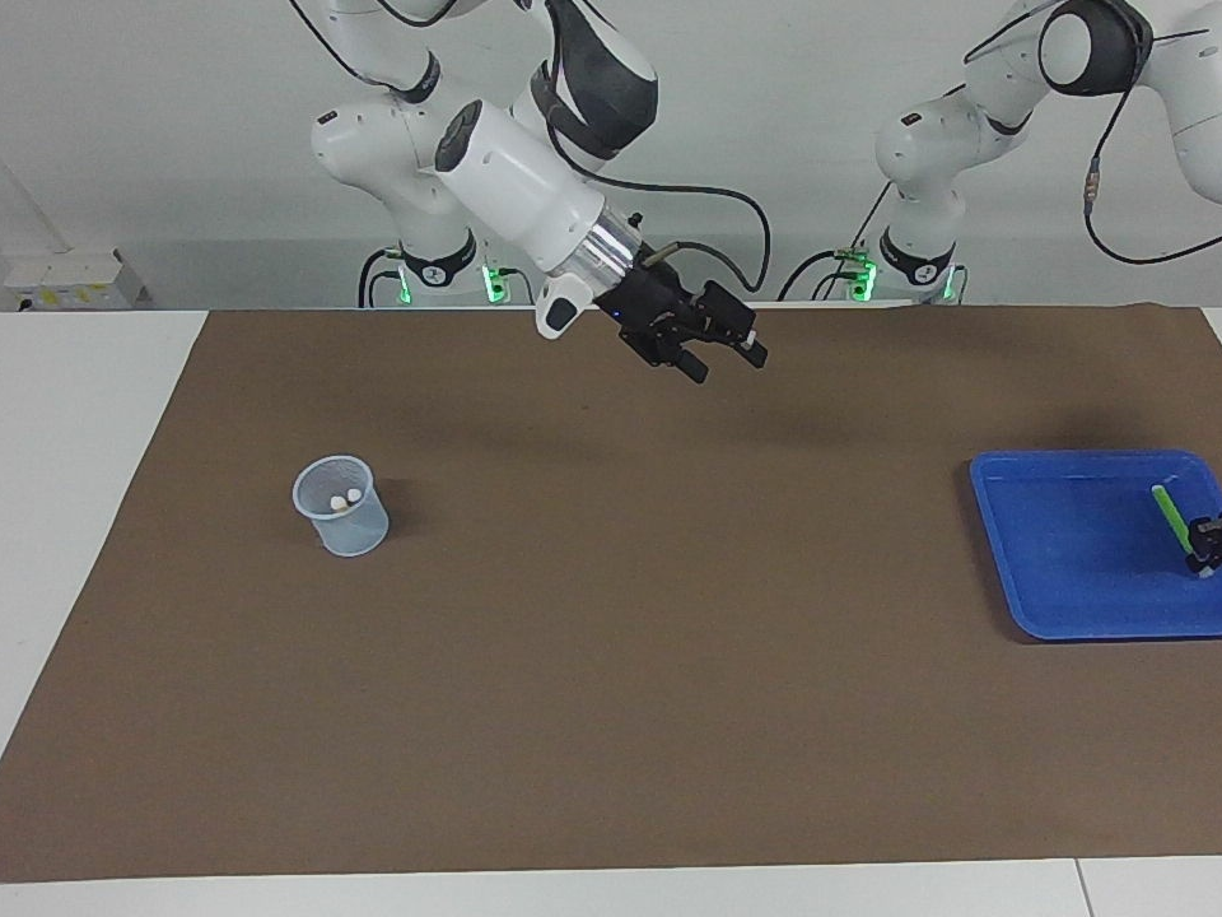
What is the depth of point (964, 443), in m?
1.092
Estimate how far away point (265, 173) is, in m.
1.725
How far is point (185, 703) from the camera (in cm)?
86.8
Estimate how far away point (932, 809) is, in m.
0.820
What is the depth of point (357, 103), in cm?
107.5
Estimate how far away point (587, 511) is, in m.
1.026
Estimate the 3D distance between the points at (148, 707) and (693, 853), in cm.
62.0
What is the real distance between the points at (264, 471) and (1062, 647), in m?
1.038
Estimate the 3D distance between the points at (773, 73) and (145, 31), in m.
1.198
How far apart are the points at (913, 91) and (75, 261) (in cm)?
195.2
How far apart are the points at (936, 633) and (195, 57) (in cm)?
169.0
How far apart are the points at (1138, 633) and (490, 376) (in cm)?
91.8
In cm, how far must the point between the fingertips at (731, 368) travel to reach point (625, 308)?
14.8
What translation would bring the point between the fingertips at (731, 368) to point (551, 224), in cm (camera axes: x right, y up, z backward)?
-16.1, 10.4, 15.6
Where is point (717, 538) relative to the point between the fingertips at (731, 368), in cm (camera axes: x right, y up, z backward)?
-0.7, -19.6, -18.8
